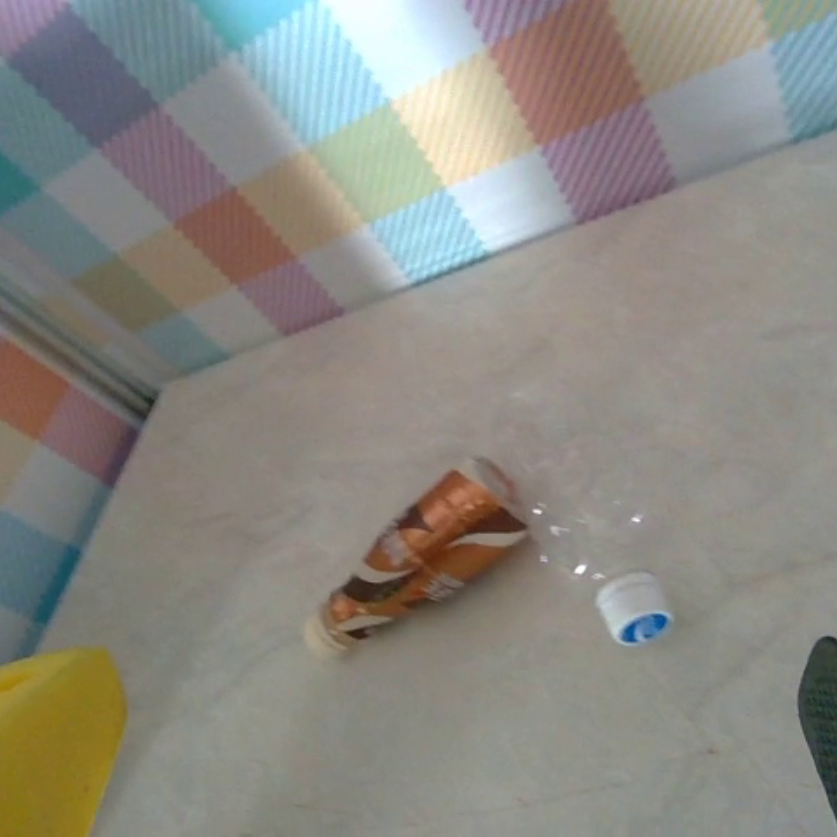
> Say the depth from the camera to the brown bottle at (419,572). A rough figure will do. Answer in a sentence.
I'd say 40 cm.
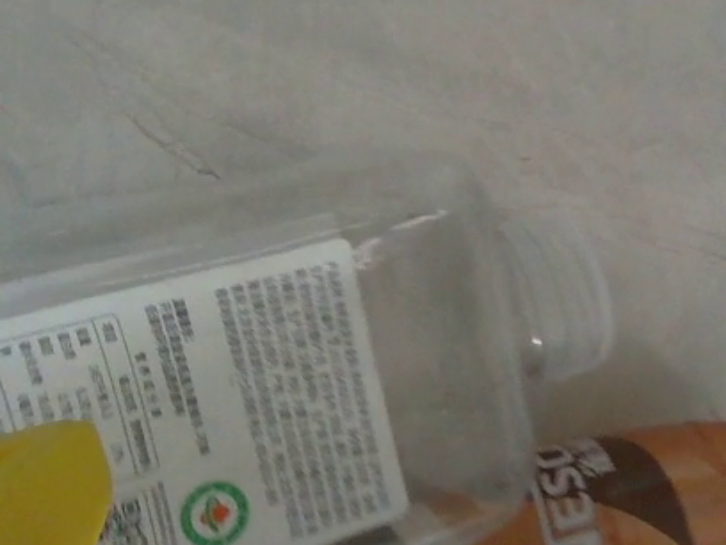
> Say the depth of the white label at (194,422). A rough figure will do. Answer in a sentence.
I'd say 13 cm.
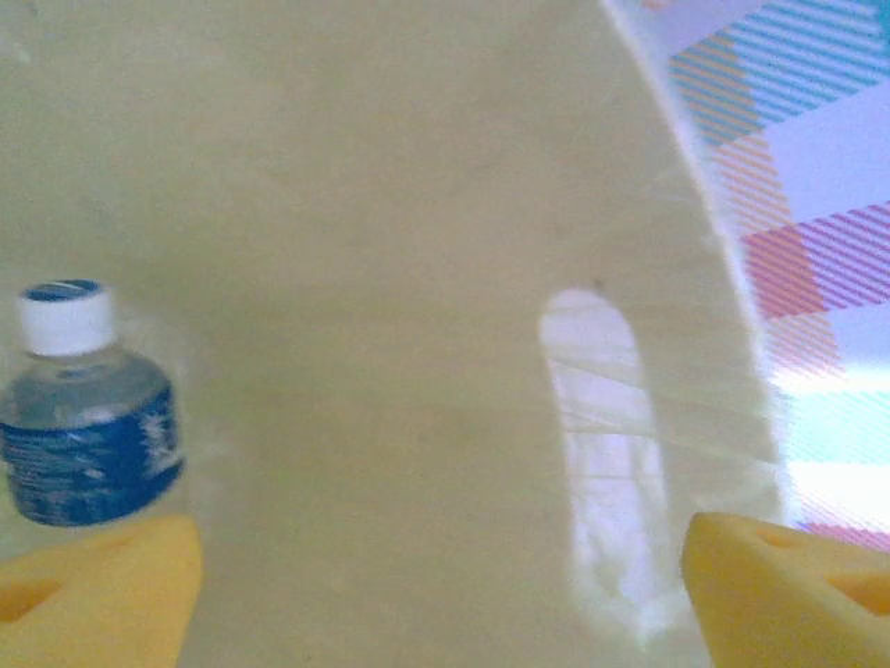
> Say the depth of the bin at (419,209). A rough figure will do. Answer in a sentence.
I'd say 15 cm.
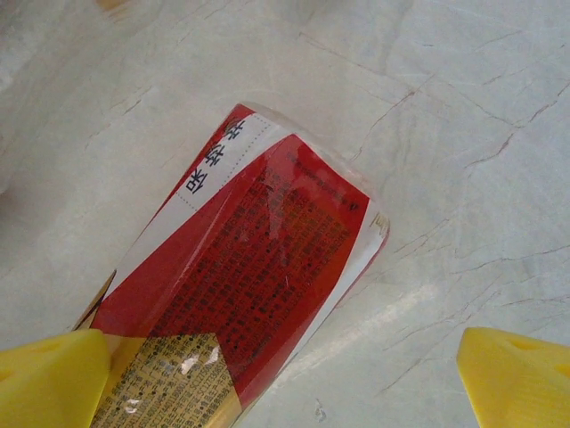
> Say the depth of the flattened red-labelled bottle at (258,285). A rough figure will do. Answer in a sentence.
I'd say 10 cm.
